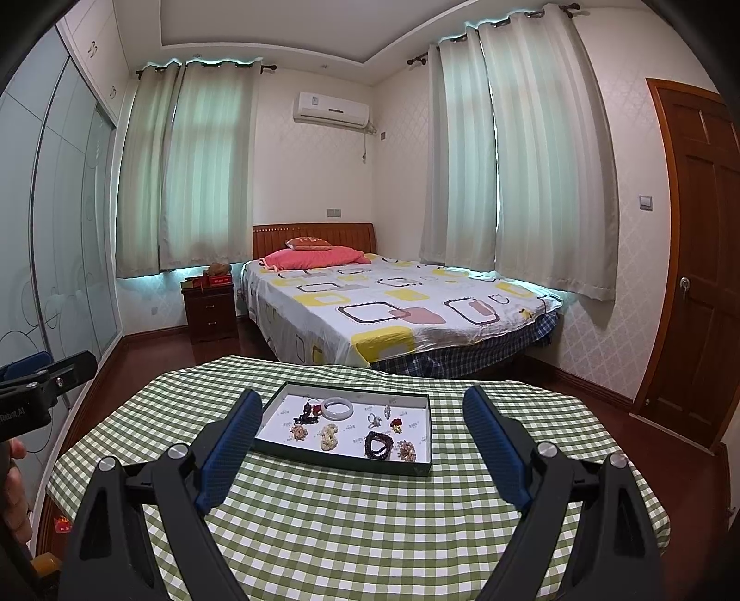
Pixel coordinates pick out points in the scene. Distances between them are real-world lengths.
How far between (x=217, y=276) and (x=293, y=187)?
1.20 m

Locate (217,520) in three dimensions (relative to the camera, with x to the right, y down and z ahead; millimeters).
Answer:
(-206, 292, 292)

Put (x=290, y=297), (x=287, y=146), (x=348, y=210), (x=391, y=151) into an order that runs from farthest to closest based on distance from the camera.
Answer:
1. (x=348, y=210)
2. (x=391, y=151)
3. (x=287, y=146)
4. (x=290, y=297)

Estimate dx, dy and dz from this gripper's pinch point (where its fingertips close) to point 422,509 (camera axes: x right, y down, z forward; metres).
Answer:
(0.090, 0.243, 0.208)

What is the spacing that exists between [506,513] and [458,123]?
7.815 ft

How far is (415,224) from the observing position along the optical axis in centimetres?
256.9

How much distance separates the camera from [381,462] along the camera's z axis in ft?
1.32

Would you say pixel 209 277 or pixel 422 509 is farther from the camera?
pixel 209 277

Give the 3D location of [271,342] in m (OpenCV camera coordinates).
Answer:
(-0.526, 0.149, 1.632)

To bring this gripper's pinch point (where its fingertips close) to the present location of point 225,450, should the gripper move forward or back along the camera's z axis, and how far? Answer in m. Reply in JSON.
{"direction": "back", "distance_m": 0.050}

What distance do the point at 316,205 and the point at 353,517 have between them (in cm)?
290.8

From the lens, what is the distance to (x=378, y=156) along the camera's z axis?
2.85m

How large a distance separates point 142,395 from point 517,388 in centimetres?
99.5

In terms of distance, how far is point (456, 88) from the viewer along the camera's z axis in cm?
163.5

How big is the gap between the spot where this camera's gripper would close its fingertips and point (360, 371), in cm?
65.0

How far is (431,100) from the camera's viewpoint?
71.87 inches

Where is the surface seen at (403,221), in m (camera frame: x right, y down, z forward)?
(0.438, -0.969, 2.722)

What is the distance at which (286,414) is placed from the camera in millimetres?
565

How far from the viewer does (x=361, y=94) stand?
260.5 centimetres

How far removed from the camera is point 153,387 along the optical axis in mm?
609

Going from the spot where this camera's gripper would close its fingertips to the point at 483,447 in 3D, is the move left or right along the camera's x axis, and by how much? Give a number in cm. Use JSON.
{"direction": "right", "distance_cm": 4.5}

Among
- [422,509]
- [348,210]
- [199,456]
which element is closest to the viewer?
[199,456]

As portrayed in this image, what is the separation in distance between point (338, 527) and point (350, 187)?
3.16m

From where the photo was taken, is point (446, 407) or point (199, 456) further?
point (446, 407)

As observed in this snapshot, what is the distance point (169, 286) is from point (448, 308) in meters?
2.38

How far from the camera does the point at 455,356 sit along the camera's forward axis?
1034 mm
